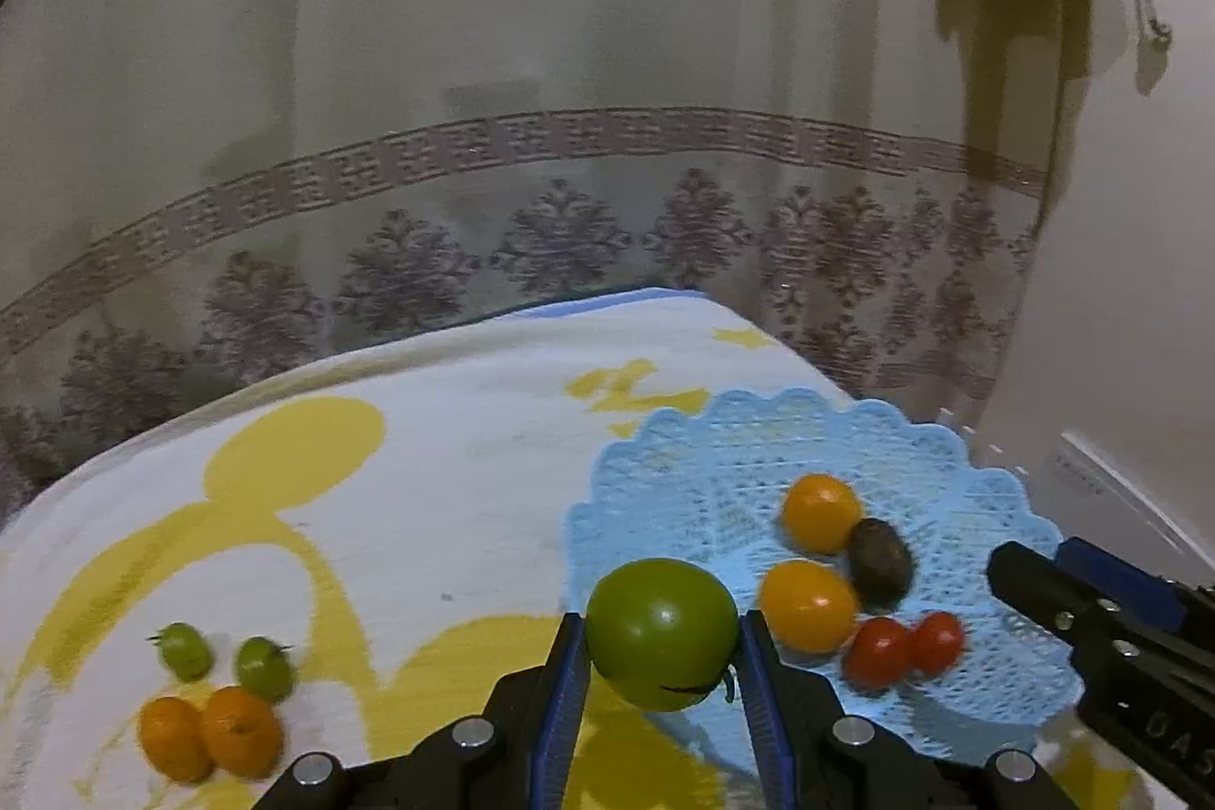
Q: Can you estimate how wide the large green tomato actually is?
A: My estimate is 3.2 centimeters.
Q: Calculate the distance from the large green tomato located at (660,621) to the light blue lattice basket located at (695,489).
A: 16.5 centimeters or so.
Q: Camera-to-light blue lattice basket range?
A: 27.1 centimeters.
